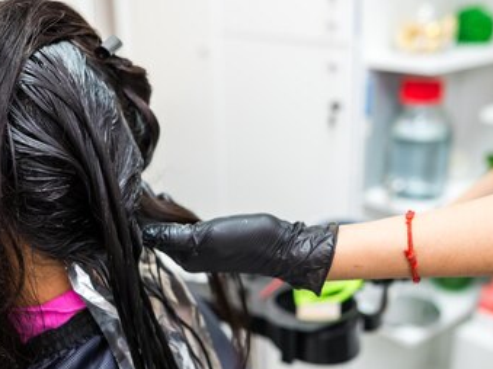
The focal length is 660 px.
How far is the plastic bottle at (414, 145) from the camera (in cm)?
184.6
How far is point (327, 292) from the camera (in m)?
1.15
